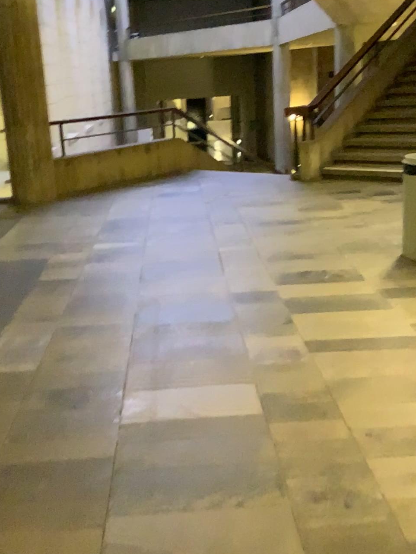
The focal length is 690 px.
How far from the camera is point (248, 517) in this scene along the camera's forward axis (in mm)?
2266

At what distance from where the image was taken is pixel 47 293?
4.54 m

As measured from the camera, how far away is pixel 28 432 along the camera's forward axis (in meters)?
2.82

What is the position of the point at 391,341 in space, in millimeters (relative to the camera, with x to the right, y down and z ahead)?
(924, 326, 3572)

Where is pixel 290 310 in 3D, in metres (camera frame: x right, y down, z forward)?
(0.48, 0.19, 4.08)

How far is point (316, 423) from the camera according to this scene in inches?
111

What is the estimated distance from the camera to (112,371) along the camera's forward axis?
11.0 feet

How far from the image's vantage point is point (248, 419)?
287 cm

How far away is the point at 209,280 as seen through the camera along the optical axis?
15.3ft

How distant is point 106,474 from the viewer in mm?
2519

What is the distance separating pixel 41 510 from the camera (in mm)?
2328

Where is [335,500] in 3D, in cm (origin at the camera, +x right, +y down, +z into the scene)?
(41, 72, 232)
